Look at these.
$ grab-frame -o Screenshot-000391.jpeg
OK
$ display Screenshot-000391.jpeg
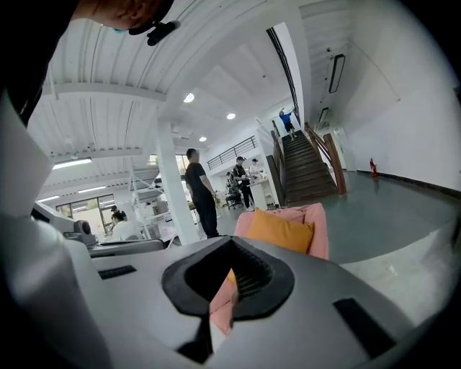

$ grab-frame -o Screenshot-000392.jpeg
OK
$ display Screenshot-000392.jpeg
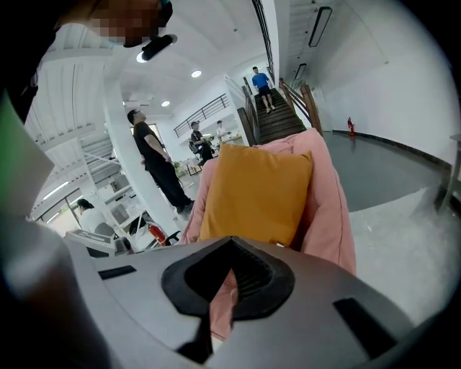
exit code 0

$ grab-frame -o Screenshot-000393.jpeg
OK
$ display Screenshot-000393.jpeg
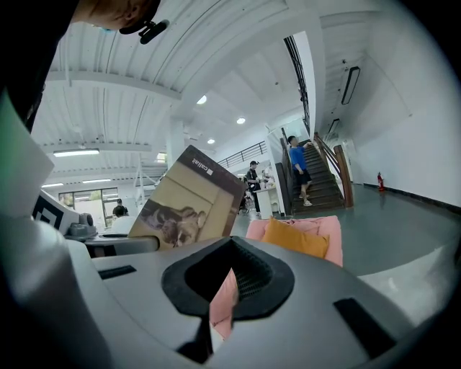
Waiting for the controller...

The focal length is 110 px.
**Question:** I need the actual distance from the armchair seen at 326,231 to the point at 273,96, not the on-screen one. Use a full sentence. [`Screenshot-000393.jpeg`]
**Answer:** Measured in 3D, the distance from the armchair seen at 326,231 to the point at 273,96 is 22.0 feet.

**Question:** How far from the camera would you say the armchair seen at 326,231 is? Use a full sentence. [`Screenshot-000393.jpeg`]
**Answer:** The armchair seen at 326,231 has a depth from the camera of 1.6 feet.

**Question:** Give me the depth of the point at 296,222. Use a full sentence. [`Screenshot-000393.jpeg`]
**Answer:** The distance between the lens and the point at 296,222 is 2.2 feet.

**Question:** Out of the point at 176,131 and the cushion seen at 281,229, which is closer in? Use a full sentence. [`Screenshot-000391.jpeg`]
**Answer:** In the depth comparison of the point at 176,131 and the cushion seen at 281,229, the closer one is the cushion seen at 281,229.

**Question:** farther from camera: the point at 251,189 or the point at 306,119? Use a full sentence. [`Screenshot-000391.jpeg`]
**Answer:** Of the two, the point at 251,189 and the point at 306,119, the farther is the point at 306,119.

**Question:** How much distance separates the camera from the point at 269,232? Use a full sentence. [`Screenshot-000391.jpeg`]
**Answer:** Relative to the camera, the point at 269,232 sits at a depth of 1.8 feet.

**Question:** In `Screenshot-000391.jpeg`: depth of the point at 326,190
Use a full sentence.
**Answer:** The estimated depth of the point at 326,190 from the camera is 6.7 feet.

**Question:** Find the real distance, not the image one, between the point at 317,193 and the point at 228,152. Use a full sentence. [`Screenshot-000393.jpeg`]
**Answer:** The Euclidean distance from the point at 317,193 to the point at 228,152 measures 22.0 feet.

